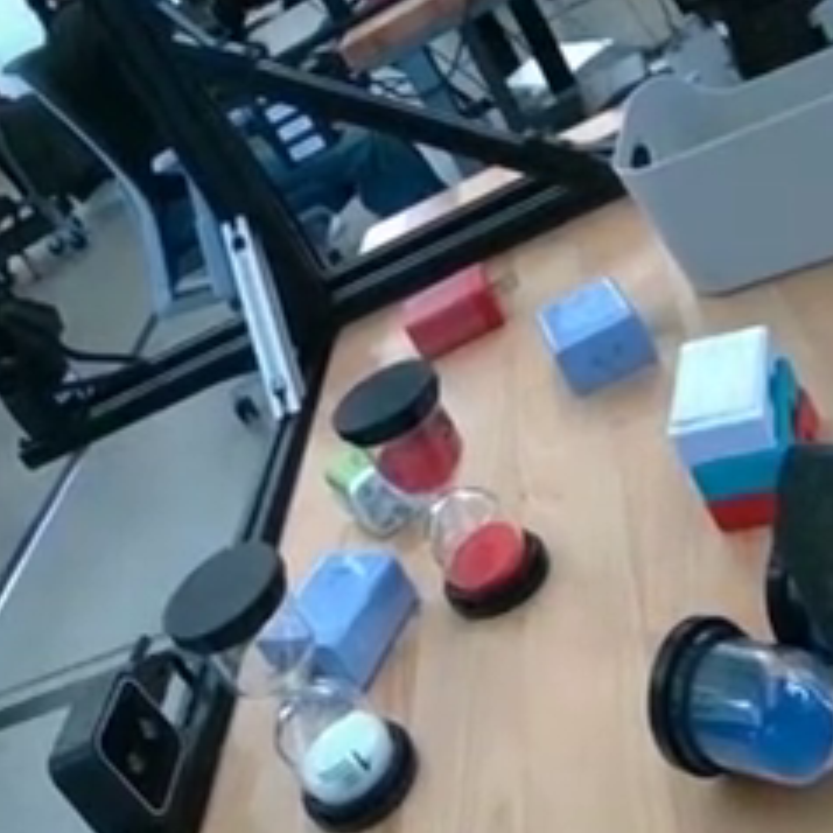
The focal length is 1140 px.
**Question:** Would pulling the red block at column 449, row 313 toward the black round cap at column 225, row 603 mean dragging it to the left in the image?
**Answer:** yes

**Question:** With view-space z negative in front of the camera, would the black round cap at column 225, row 603 or the red block at column 449, row 313 have a z of smaller magnitude? Answer the red block at column 449, row 313 or the black round cap at column 225, row 603.
**Answer:** the black round cap

**Question:** If a function returns true when its first argument is farther from the camera, does `check(the red block at column 449, row 313, the black round cap at column 225, row 603)` return true?
**Answer:** yes

**Question:** If you numbered the red block at column 449, row 313 and the black round cap at column 225, row 603 from right to left, which would get number 1: the red block at column 449, row 313 or the black round cap at column 225, row 603?
**Answer:** the red block

